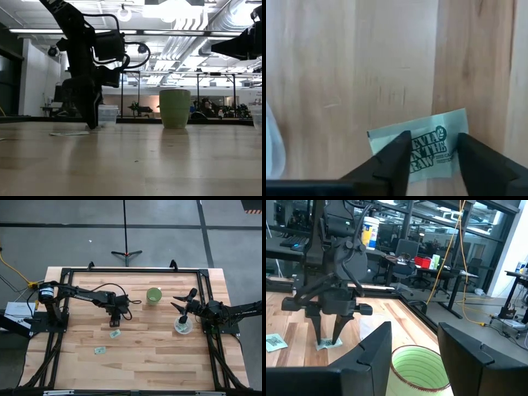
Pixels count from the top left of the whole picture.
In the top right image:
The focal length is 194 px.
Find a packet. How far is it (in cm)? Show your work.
Position in the image: (421, 148)
Edge pixels: (415, 119), (429, 178)
Size in the image = sqrt((429 - 415)^2 + (178 - 119)^2) = 61 px
Real size: about 3.6 cm
Distance from the camera = focal length * real size / size in the image = 194 * 3.6 / 61 = 11.4 cm
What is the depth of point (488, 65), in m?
0.110
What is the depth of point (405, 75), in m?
0.108
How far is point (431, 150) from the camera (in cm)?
11.1
